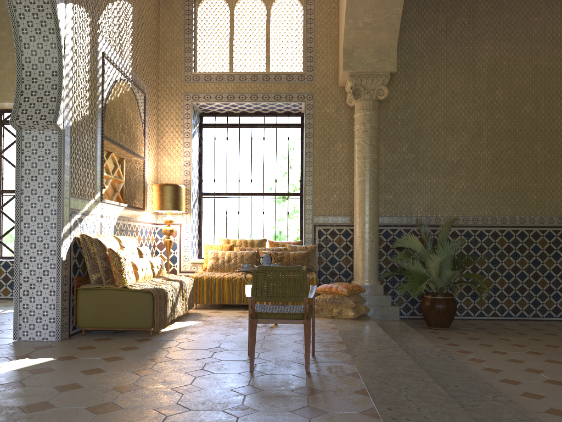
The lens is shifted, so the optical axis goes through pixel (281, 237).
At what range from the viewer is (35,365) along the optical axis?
227 inches

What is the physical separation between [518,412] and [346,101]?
889 centimetres

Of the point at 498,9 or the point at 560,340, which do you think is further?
the point at 498,9

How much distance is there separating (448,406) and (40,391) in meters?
3.88

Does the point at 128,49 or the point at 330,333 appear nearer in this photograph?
the point at 330,333

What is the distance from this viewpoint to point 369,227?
11.1 m

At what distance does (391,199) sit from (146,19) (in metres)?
7.13

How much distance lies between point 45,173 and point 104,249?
1.42 meters

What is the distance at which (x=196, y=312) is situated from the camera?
403 inches

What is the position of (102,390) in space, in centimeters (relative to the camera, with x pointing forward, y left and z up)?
(480, 176, -150)

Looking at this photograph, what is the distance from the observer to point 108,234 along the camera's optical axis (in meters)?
8.86

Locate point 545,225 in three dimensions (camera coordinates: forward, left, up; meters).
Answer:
(11.85, -6.46, 0.31)

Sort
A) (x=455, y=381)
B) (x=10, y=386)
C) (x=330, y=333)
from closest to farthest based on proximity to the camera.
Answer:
(x=10, y=386) → (x=455, y=381) → (x=330, y=333)

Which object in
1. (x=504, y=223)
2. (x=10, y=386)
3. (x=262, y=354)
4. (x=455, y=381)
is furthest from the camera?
(x=504, y=223)

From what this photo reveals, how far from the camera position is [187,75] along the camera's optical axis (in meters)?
12.2

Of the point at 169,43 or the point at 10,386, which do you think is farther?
the point at 169,43

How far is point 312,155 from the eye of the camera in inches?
474

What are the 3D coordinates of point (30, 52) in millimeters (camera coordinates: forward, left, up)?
(7135, 3679, 2723)

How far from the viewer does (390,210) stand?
12.0 meters

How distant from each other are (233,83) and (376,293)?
6.22 meters

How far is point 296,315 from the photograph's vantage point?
5.76 meters

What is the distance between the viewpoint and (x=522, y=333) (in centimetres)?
1017

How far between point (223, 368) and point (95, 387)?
4.62 ft
